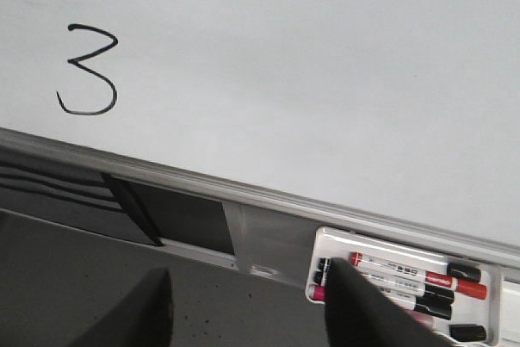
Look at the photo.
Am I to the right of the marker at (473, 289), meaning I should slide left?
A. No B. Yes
A.
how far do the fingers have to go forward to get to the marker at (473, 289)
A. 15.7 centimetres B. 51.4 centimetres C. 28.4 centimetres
C.
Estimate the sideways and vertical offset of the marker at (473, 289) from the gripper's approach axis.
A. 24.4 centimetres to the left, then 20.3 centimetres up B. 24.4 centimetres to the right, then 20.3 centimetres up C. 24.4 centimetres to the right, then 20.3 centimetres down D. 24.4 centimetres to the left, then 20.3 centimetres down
C.
